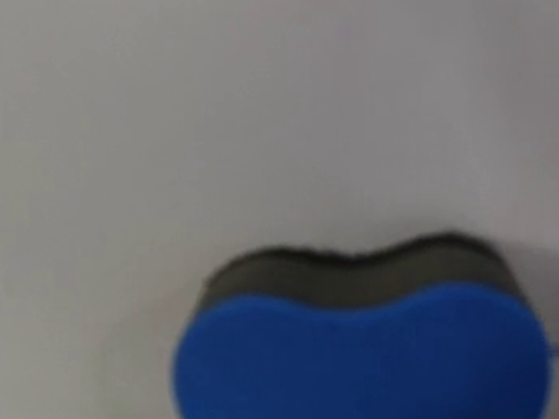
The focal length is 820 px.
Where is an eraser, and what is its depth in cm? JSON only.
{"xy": [363, 379], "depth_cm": 8.7}
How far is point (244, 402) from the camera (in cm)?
8.7
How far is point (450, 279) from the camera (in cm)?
8.8
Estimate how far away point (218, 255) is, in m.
0.098
